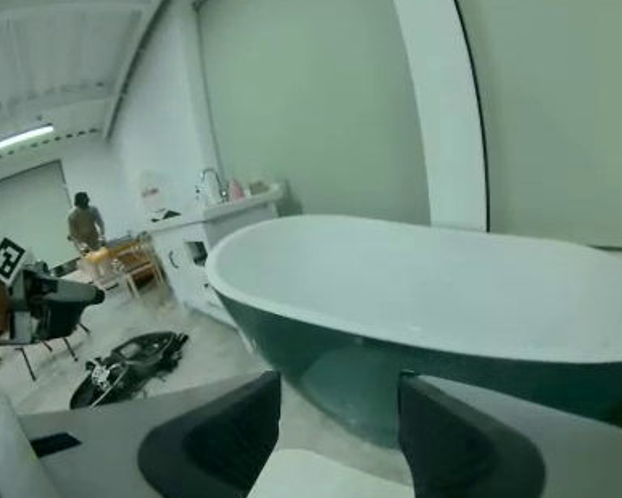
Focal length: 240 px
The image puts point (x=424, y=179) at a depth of 97.5 centimeters.
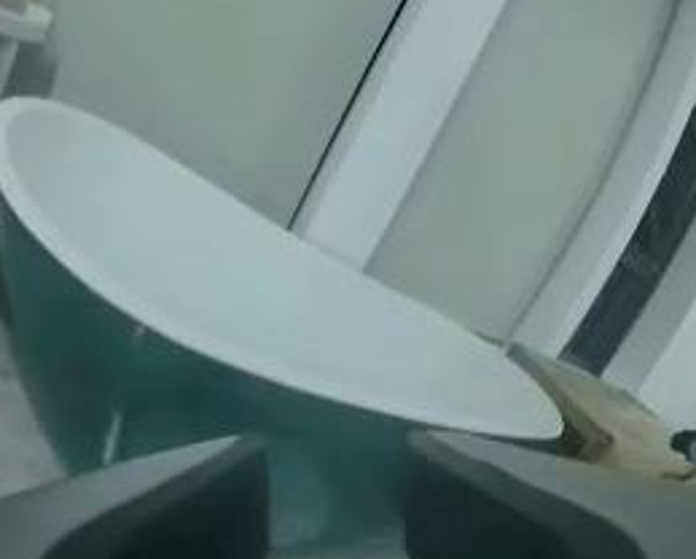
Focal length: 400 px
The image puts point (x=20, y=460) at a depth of 68.1 centimeters.
